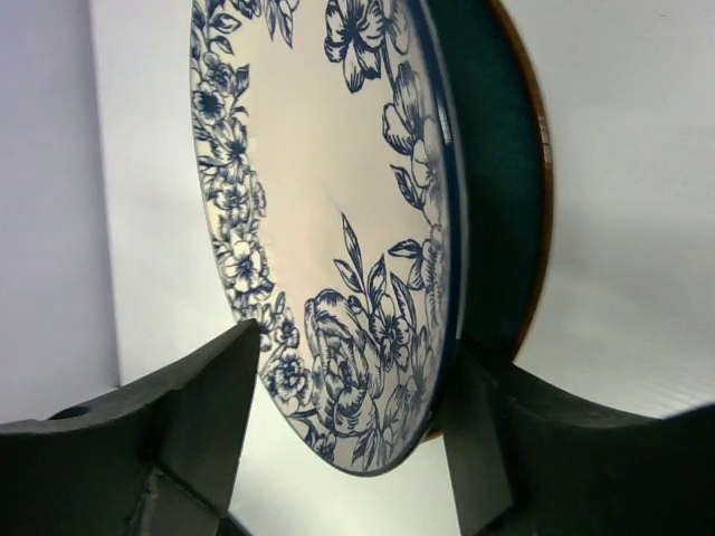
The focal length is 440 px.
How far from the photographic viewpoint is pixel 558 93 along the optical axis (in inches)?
6.73

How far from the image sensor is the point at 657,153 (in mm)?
152

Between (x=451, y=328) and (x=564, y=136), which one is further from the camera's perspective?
(x=564, y=136)

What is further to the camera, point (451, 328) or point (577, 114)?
point (577, 114)

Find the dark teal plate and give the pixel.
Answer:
(486,168)

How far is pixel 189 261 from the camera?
40.4 centimetres

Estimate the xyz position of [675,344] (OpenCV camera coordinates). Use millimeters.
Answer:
(114, 26, 157)

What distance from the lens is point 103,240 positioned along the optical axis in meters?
0.568

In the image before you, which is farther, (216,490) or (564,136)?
(564,136)

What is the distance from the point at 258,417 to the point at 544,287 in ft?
0.855

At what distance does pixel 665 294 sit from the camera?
0.157m

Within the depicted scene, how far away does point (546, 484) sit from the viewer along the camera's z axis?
0.061 metres

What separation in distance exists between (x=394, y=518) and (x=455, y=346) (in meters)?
0.206

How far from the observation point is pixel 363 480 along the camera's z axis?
282 millimetres

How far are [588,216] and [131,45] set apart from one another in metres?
0.451

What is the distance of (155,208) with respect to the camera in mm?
439

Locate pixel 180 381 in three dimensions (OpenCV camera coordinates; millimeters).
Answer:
(-37, 23, 92)

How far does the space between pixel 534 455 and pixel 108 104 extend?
1.865 ft
